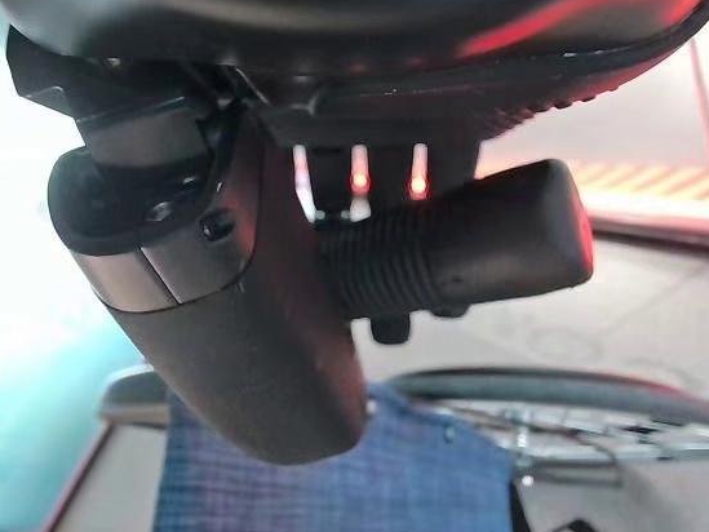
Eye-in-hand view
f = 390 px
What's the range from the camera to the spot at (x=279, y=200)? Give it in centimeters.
7.4 cm
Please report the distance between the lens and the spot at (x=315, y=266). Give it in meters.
0.084 m
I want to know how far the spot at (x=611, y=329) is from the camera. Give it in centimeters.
76.6 cm
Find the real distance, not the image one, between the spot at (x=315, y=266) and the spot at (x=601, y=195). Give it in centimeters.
95.9 cm
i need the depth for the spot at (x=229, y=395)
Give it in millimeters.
82 mm
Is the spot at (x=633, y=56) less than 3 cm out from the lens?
no
